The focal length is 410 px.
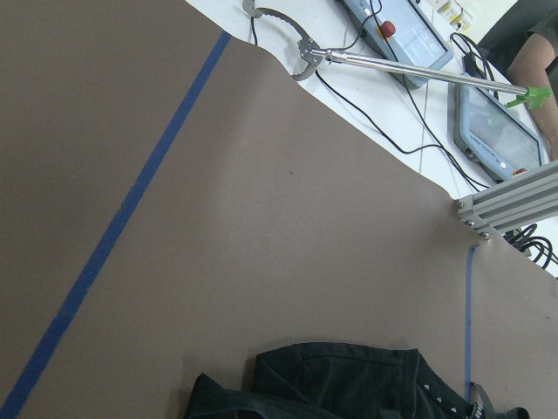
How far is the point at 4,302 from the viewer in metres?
0.243

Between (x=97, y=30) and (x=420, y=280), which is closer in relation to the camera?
(x=97, y=30)

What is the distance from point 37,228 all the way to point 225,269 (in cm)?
13.7

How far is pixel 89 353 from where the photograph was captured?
0.847ft

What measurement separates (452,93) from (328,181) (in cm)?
62.4

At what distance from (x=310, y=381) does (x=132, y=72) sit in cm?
30.2

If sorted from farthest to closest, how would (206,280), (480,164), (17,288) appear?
(480,164)
(206,280)
(17,288)

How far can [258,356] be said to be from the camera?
320mm

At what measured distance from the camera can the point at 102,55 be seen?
338 mm

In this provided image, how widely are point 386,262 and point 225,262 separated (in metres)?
0.193

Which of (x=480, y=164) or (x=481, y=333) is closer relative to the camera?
(x=481, y=333)

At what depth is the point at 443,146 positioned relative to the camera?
0.804 m

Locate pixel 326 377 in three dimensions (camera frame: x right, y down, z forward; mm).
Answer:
(40, 142, 347)

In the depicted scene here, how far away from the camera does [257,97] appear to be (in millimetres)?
421

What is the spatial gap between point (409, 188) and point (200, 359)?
33.6cm

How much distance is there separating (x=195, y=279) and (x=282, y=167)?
15.0cm

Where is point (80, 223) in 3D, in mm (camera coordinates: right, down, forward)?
(-139, 8, 283)

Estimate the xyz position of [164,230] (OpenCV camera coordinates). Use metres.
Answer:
(-0.089, 0.015, 0.314)

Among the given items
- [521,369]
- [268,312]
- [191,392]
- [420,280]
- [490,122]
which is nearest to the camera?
[191,392]

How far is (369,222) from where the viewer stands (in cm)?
44.7

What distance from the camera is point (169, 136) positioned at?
347mm

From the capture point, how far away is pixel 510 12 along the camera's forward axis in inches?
53.40

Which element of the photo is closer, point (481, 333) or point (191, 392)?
point (191, 392)
